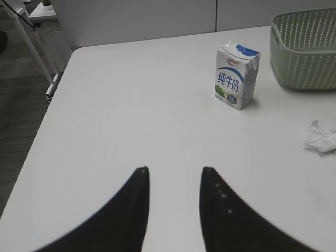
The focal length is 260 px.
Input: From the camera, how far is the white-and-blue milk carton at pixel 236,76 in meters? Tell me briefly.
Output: Maybe 0.424 meters.
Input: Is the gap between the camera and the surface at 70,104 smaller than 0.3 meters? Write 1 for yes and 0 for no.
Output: 0
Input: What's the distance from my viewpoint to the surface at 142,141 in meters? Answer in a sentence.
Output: I'd say 0.443 meters.
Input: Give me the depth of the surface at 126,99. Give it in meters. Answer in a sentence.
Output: It's roughly 0.521 meters from the lens.
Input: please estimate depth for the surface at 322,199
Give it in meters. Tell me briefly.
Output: Roughly 0.344 meters.
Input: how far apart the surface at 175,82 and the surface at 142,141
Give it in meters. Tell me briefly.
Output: 0.172 meters
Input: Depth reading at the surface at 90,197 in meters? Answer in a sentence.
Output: The camera is 0.377 meters from the surface at 90,197.
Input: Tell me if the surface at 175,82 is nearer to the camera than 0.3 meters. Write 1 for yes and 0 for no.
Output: 0
